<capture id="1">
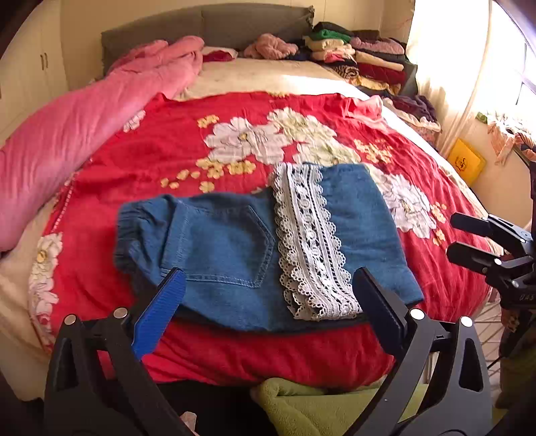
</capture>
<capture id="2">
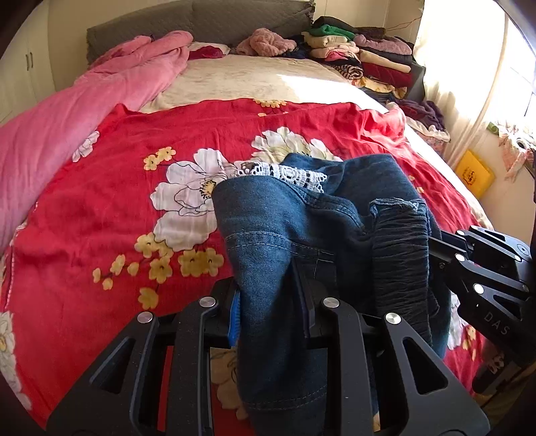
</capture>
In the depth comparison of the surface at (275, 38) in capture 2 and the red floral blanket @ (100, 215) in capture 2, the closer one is the red floral blanket @ (100, 215) in capture 2.
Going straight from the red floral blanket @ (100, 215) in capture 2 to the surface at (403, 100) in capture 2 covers 189.2 cm.
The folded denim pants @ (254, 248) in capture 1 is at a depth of 22.4 cm.
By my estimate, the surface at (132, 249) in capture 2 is 18.7 cm from the camera.
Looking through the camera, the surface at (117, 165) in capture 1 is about 31.7 cm away.
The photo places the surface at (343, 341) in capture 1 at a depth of 17.7 cm.
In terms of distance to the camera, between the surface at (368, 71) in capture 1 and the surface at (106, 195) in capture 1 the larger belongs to the surface at (368, 71) in capture 1.
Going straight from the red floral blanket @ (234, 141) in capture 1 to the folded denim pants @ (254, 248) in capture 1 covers 23.5 cm.
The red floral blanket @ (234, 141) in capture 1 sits 37.3 cm from the camera.
